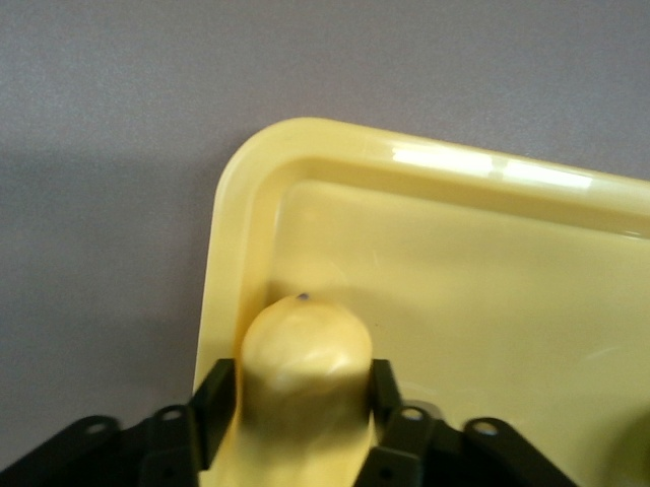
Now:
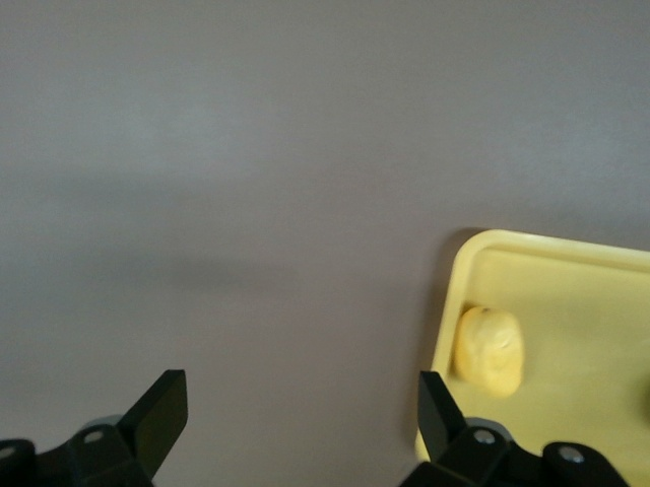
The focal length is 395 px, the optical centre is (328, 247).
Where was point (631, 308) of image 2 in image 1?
[573, 297]
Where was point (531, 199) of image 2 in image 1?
[388, 67]
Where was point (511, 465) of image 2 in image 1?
on the gripper
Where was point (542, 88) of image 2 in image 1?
out of view
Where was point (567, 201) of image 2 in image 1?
[459, 74]
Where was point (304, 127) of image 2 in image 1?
out of view
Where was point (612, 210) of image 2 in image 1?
[545, 98]
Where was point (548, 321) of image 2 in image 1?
[426, 325]
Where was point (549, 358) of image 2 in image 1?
[429, 397]
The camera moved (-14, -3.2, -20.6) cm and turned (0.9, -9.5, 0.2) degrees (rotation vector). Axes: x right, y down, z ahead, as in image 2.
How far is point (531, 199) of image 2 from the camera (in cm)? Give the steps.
In image 1: (388, 67)
Lens distortion: small
Without the rotation = (388, 67) rotated by (-0.9, 9.5, -0.2) degrees = (456, 67)
Shift in y = 67 − 199 = -132 px
Pixels from centre = 67 − 247 = -180 px
Depth = (focal length × move down − pixels from centre × move ahead) ÷ shift = (395 × (-3.2) − (-180) × (-20.6)) ÷ (-132) = (-1264 − 3708) ÷ (-132) = -4972 ÷ (-132) = 37.7 cm
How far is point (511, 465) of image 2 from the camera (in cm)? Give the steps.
In image 1: it moves with the camera, so can't triangulate
Depth ≈ 9.9 cm
